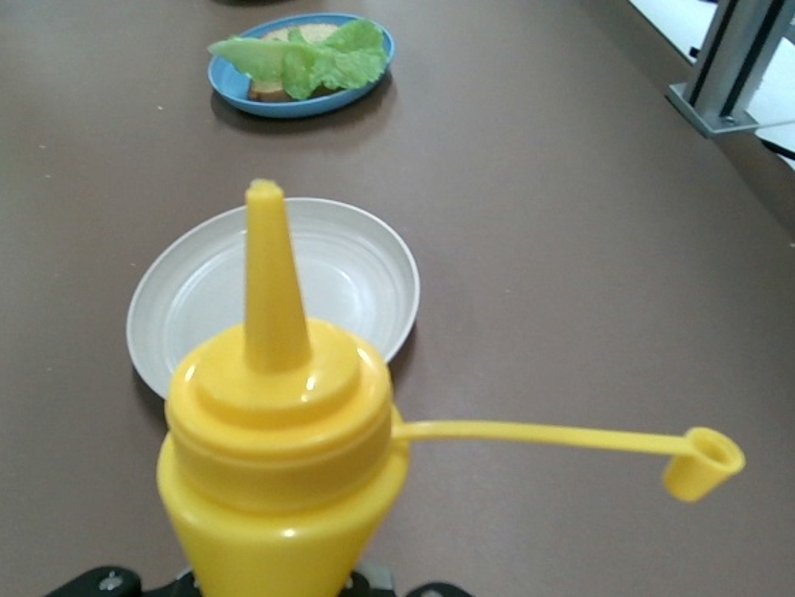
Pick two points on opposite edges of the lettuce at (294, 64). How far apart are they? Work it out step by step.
Physical span ≈ 14.3 cm
Endpoints: (242, 72), (383, 51)
Span in the image = √((383 − 242)² + (72 − 51)²) = 143 px
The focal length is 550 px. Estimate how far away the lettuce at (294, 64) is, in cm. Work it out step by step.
Depth = focal length × physical span ÷ span in the image = 550 × 14.3 ÷ 143 = 55.0 cm
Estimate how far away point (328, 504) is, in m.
0.083
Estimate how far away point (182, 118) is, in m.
0.581
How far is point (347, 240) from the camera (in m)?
0.417
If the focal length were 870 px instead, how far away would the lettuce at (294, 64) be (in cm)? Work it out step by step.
Depth = focal length × physical span ÷ span in the image = 870 × 14.3 ÷ 143 = 87.0 cm
